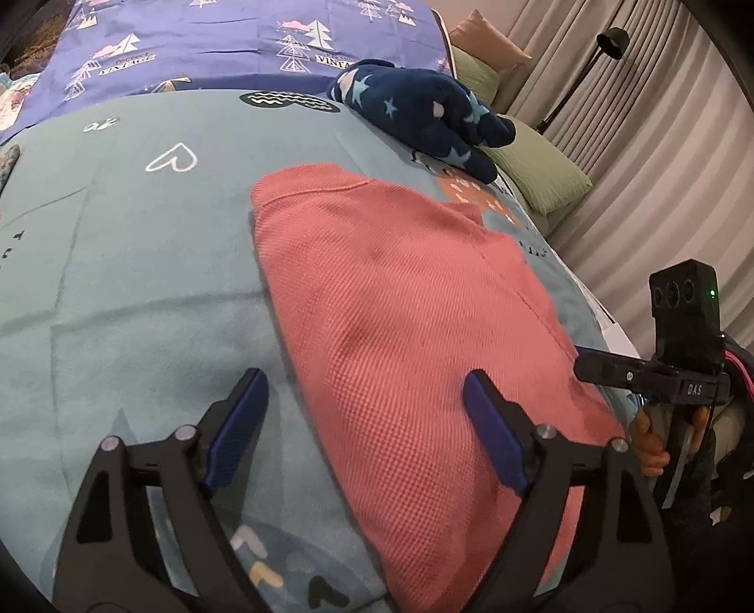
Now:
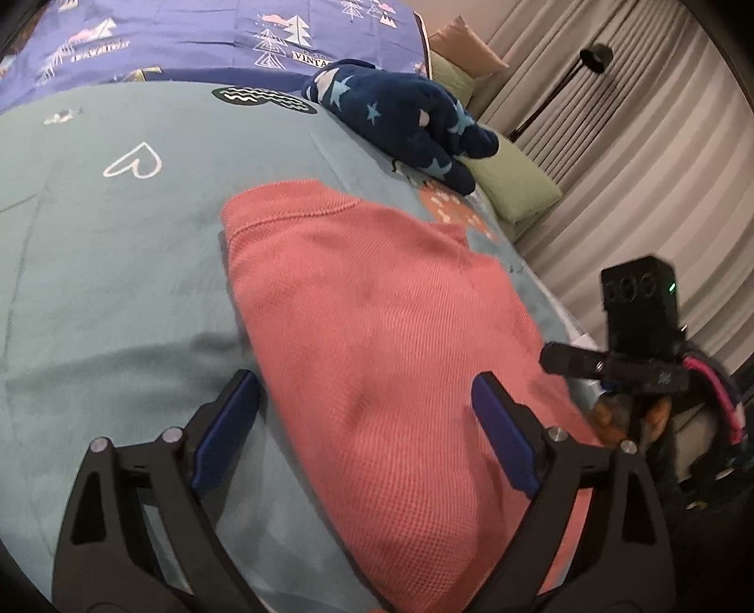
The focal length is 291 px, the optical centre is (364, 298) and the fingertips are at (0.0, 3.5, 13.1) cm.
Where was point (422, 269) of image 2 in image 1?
[430, 241]
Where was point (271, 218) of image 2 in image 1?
[294, 193]
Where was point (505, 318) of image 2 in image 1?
[519, 290]
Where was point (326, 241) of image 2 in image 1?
[341, 211]
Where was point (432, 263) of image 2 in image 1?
[443, 236]
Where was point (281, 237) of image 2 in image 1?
[301, 207]
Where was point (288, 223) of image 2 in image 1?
[308, 196]
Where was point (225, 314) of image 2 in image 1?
[250, 273]
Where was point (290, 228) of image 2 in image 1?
[310, 200]
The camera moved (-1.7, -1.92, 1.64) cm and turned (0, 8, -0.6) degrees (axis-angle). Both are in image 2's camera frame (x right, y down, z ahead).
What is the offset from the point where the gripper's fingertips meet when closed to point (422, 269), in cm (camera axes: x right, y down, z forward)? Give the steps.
In image 1: (430, 241)
Lens distortion: small
Corrected for the turn = (430, 241) rotated by (0, -8, 0.6) degrees = (389, 243)
Shift in x = 389 - 422 = -33 px
Pixels from centre = 389 - 364 = 25 px
Depth = (focal length × move right - pixels from centre × move ahead) / shift = (291 × (-1.7) - 25 × 1.64) / (-33) = (-494.7 - 41) / (-33) = -535.7 / (-33) = 16.2 cm
Right of the camera = (x - centre x) × depth / focal length = (422 - 364) × 16.2 / 291 = 3.2 cm
Down from the camera = (y - centre y) × depth / focal length = (269 - 298) × 16.2 / 291 = -1.6 cm
From the fingertips = (right, down, depth) - fingertips = (3.2, -1.6, 16.2) - (0.0, 3.5, 13.1) = (3.2, -5.1, 3.1) cm
Between the fingers? no
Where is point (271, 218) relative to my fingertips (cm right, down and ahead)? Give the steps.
In image 1: (294, 193)
Lens distortion: too large to triangulate
Depth by eye ≈ 13.0 cm
Right of the camera ≈ -4.4 cm
Down from the camera ≈ -3.8 cm
From the fingertips = (right, down, depth) - fingertips = (-4.4, -3.8, 13.0) - (0.0, 3.5, 13.1) = (-4.4, -7.3, -0.1) cm
Between the fingers? no
